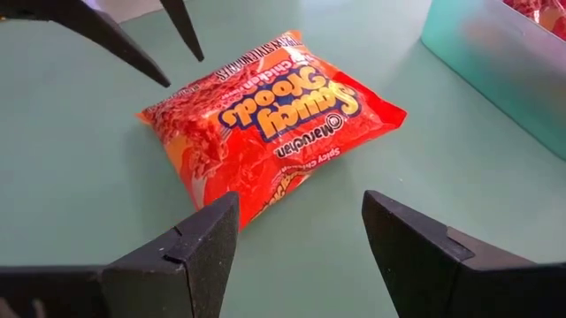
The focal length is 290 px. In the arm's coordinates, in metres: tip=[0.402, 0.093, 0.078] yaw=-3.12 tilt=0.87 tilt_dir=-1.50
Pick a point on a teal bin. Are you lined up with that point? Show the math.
Teal bin: at (504, 53)
Spot straight below the gripper: (305, 253)
Gap right in the image ≈ 0.150 m
Gap up in the image ≈ 0.132 m
Image right, in the arm's axes = (cos(yaw), sin(yaw)) = (cos(-3.12), sin(-3.12)) = (-1.000, -0.022)
Image up, in the arm's axes = (-sin(yaw), cos(yaw)) = (0.022, -1.000)
Move = gap right · image right + gap up · image up = 0.150 · (-1.000, -0.022) + 0.132 · (0.022, -1.000) = (-0.147, -0.135) m
Target = tip + move = (0.402, 0.093) + (-0.147, -0.135) = (0.255, -0.042) m
Distance to move = √((-0.147)² + (-0.135)²) = 0.200 m
Lined up (within 0.02 m)? 0.200 ≥ 0.02, so no
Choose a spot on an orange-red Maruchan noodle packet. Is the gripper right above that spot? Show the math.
Orange-red Maruchan noodle packet: at (256, 124)
Spot straight below the gripper: (305, 253)
Gap right in the image ≈ -0.028 m
Gap up in the image ≈ 0.068 m
Image right, in the arm's axes = (cos(yaw), sin(yaw)) = (cos(-3.12), sin(-3.12)) = (-1.000, -0.022)
Image up, in the arm's axes = (-sin(yaw), cos(yaw)) = (0.022, -1.000)
Move = gap right · image right + gap up · image up = -0.028 · (-1.000, -0.022) + 0.068 · (0.022, -1.000) = (0.029, -0.067) m
Target = tip + move = (0.402, 0.093) + (0.029, -0.067) = (0.431, 0.026) m
Distance to move = √(0.029² + (-0.067)²) = 0.073 m
Lined up (within 0.02 m)? 0.073 ≥ 0.02, so no
